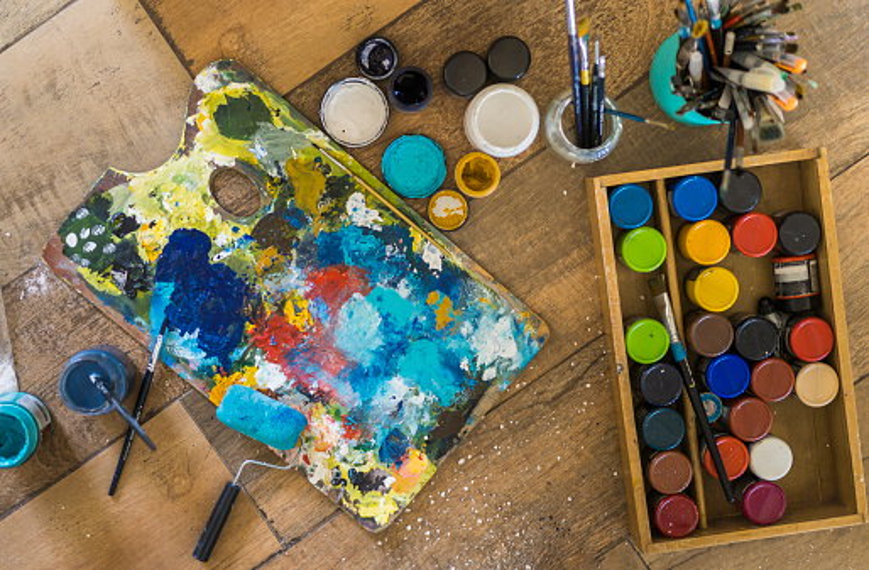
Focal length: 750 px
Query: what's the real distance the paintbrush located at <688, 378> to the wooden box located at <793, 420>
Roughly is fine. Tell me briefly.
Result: Approximately 0.12 metres.
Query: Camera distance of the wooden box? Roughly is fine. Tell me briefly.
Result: The wooden box sits about 0.67 metres away.
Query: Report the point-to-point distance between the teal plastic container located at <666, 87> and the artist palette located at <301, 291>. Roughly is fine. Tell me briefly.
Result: Roughly 0.36 metres.
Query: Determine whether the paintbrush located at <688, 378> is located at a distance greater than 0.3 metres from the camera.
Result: yes
